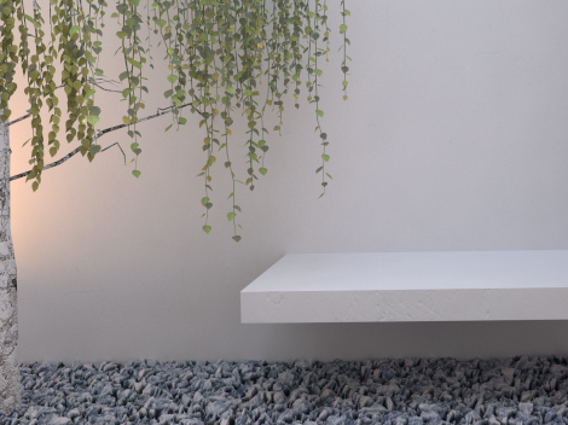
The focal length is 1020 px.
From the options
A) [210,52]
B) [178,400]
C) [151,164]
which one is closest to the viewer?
[210,52]

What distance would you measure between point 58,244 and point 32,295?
0.74 ft

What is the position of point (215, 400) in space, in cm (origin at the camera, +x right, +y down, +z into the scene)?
(-20, 63, 351)

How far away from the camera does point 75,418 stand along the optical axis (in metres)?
3.44

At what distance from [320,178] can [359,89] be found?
1.18 ft

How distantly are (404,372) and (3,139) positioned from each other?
1.58 meters

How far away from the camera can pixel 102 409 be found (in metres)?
3.48

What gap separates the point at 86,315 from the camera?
4112 mm

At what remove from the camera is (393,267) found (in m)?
3.52

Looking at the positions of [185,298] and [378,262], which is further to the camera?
[185,298]

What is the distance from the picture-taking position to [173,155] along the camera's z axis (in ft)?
13.0

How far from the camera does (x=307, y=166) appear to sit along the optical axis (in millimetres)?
3860

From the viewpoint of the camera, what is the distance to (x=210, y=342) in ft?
13.2

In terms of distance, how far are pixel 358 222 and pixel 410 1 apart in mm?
844

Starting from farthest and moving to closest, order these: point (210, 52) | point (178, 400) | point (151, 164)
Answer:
point (151, 164) > point (178, 400) > point (210, 52)

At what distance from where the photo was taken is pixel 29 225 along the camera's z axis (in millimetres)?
4116

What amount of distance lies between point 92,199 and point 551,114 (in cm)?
176

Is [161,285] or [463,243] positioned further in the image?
[161,285]

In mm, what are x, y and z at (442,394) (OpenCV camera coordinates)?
(545, 608, 3372)

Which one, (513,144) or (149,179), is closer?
(513,144)

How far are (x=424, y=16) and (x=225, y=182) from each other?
97 centimetres

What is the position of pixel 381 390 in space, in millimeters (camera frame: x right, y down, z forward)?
(348, 607, 3473)

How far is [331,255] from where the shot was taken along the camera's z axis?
384cm
